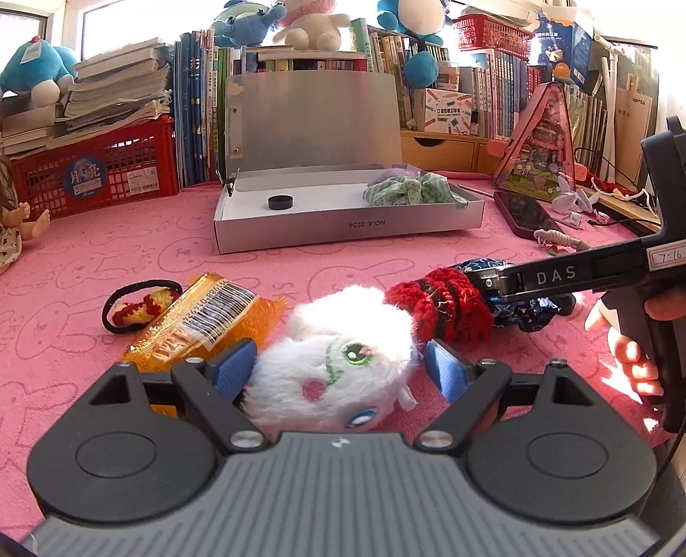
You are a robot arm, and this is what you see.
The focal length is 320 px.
Let me know the depth of the pink mat at <85, 265>. Answer in millimetres. Tell me briefly.
Answer:
That's 276mm.
Which has the larger distance to the camera, the spot at pixel <347, 51> or the spot at pixel <242, 67>? Tell me briefly.
Answer:
The spot at pixel <347, 51>, by depth.
How much more distant from the viewpoint is the spot at pixel <232, 14> than the spot at pixel <359, 420>? Answer in millimetres. Tell me briefly.
Answer:
345mm farther.
How far away does the spot at pixel <127, 128> sit from the point where this was shot? Answer in millimetres. Tell me briefly.
Answer:
I'd estimate 416mm.
